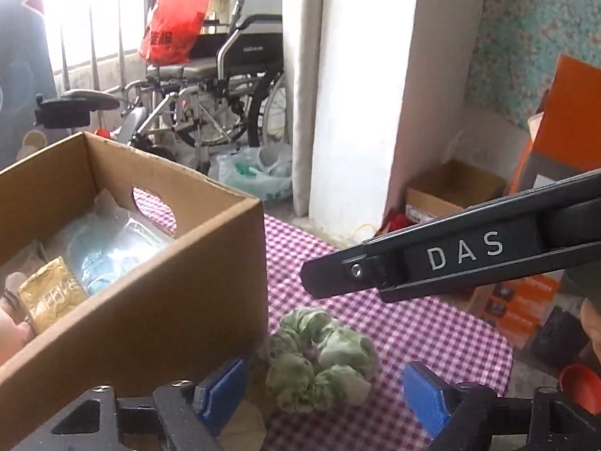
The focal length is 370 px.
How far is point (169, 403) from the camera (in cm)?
8.4
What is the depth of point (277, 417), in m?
0.221
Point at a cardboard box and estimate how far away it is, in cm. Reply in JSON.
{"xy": [192, 308], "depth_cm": 18.5}
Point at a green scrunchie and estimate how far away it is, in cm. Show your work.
Pixel: (322, 363)
Opposite edges: (269, 360), (378, 360)
Span in the image = 378 − 269 = 109 px
Real span ≈ 6.9 cm
Depth = focal length × real span ÷ span in the image = 370 × 6.9 ÷ 109 = 23.4 cm
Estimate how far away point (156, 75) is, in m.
1.078
